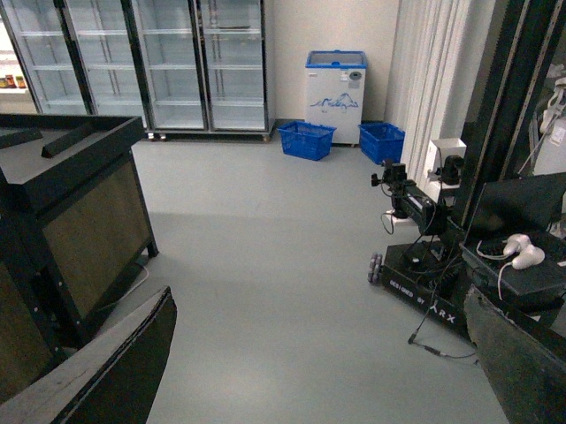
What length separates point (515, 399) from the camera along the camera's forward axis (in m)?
0.081

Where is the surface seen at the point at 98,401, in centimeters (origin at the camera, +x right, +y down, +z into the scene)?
(-3.6, 3.6, 6.8)

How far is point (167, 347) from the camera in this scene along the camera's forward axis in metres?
0.095

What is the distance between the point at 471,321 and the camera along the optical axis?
0.096 m

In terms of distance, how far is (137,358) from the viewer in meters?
0.080

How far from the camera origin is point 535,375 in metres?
0.075

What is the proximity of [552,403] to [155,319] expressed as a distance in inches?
3.49

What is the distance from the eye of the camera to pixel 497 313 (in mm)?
85

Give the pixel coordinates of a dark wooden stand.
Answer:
(79, 213)

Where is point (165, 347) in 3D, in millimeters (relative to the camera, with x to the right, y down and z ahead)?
(-31, 35, 94)

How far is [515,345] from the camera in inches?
3.14

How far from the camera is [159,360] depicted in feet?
0.297
